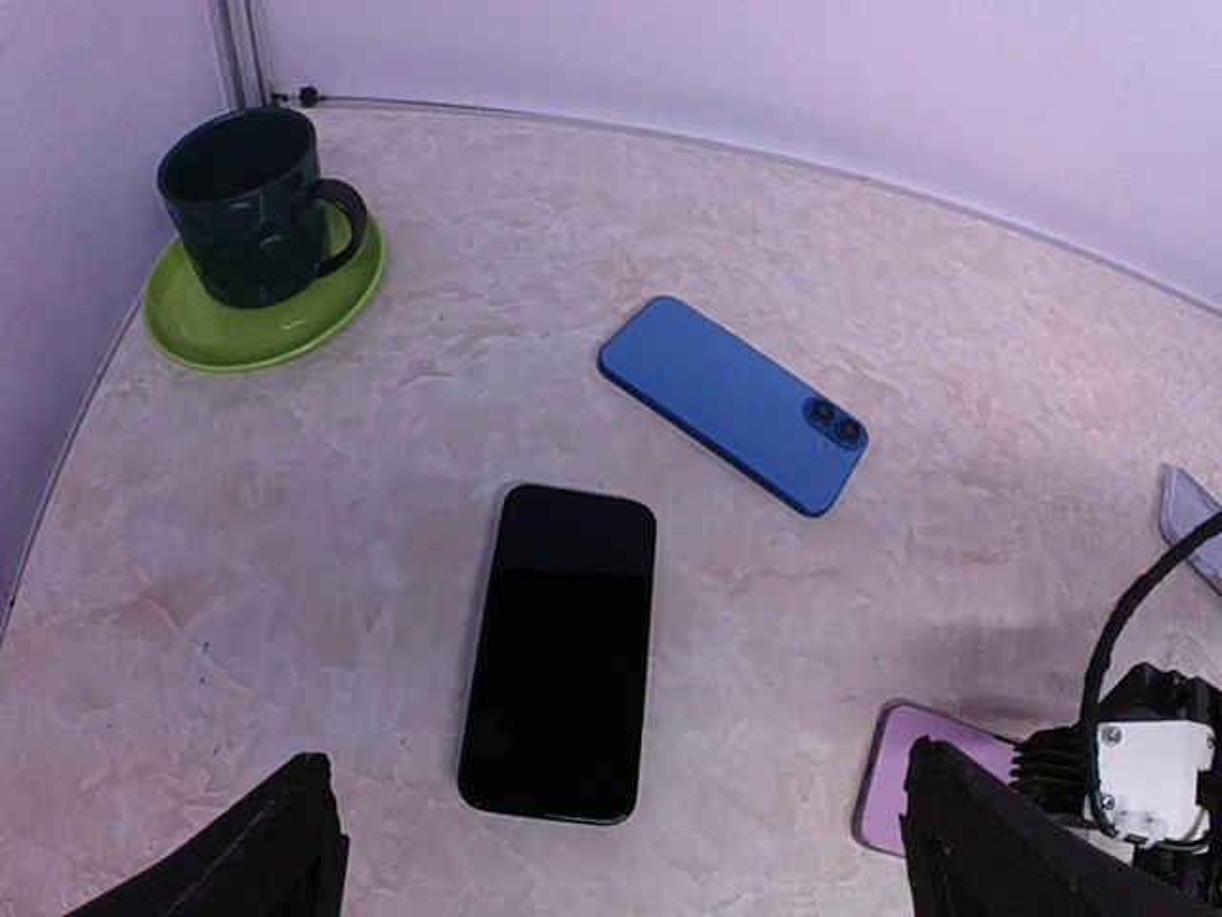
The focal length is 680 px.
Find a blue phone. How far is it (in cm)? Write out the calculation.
Position in the image: (673, 358)
Edges: (626, 324), (846, 478)
Apparent span = √((846 − 626)² + (478 − 324)²) = 269 px
Real span ≈ 14.6 cm
Distance = focal length × real span ÷ apparent span = 680 × 14.6 ÷ 269 = 36.9 cm
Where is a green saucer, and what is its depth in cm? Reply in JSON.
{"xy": [205, 335], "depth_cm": 32.8}
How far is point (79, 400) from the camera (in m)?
0.336
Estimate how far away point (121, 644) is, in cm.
24.4
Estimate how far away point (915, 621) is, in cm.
31.2
